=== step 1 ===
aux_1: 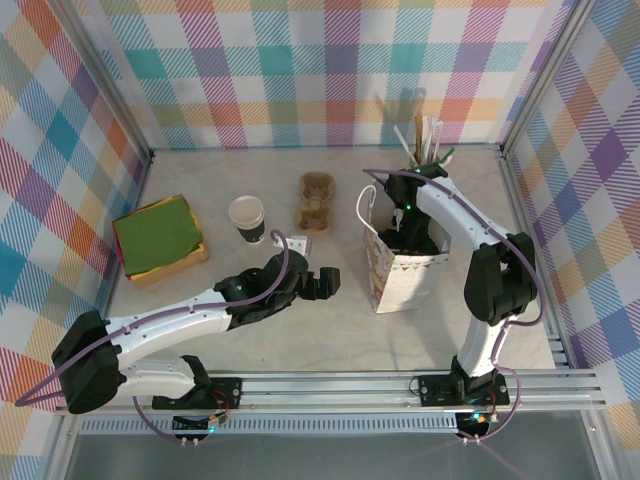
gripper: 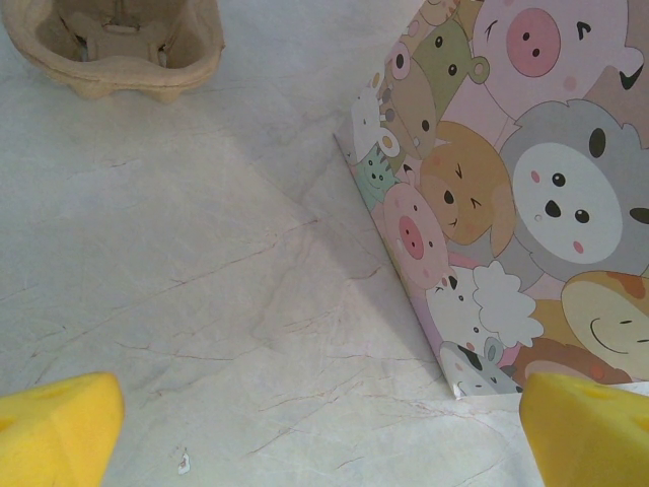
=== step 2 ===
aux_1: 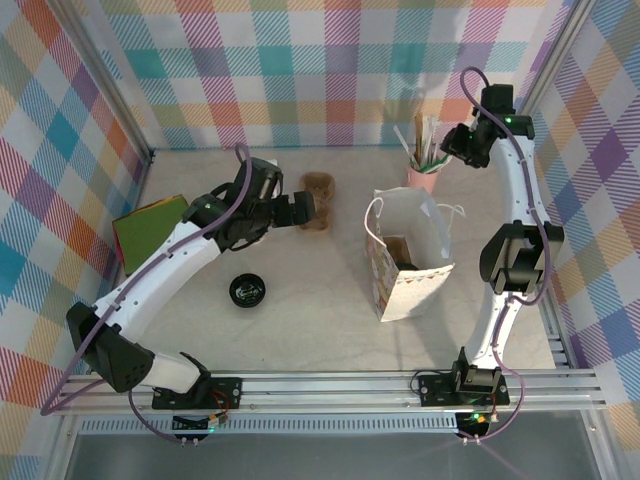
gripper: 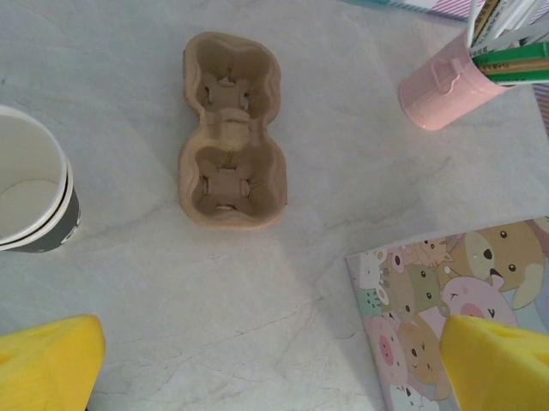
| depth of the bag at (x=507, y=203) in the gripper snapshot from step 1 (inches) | 7 |
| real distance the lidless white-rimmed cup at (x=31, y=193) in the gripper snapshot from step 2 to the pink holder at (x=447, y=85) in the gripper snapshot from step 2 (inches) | 18 |
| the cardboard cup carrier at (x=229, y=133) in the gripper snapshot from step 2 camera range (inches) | 13 |
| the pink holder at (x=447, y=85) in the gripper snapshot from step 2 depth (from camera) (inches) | 16 |
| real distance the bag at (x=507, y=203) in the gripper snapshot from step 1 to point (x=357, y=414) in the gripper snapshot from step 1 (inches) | 6 |
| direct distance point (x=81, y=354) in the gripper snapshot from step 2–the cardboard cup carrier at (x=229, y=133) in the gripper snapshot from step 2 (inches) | 11 |
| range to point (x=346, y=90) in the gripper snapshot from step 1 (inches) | 13 |
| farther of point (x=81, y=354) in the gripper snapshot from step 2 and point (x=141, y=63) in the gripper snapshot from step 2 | point (x=141, y=63) in the gripper snapshot from step 2 |
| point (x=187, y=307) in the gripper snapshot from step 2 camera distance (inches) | 13 |
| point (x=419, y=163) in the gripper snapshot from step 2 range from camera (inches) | 19 |
